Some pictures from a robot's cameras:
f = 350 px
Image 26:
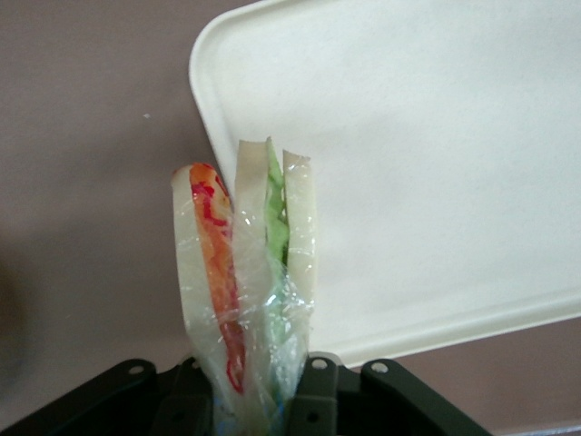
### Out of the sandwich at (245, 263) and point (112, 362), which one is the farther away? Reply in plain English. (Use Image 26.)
Point (112, 362), it's more distant.

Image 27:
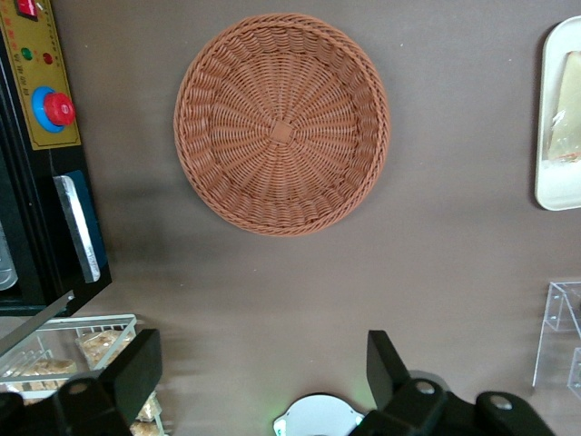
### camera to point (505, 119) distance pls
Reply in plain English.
That's 51 cm.

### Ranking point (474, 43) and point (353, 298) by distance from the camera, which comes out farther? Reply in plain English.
Farther: point (353, 298)

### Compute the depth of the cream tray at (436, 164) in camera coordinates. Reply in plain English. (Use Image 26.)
The depth is 23 cm.

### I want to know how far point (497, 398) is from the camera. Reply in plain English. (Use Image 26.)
Maybe 32 cm.

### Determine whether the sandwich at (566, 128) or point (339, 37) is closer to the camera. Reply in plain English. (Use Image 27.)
That's point (339, 37).

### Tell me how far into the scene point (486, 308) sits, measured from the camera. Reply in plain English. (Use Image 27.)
Its depth is about 61 cm.

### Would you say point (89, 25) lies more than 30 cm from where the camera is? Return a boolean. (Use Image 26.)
false

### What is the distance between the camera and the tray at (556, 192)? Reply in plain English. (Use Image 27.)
Close to 53 cm.

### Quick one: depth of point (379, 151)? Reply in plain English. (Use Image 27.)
About 47 cm.

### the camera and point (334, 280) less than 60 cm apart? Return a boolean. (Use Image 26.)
true

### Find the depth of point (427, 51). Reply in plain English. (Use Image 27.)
Roughly 48 cm from the viewpoint.

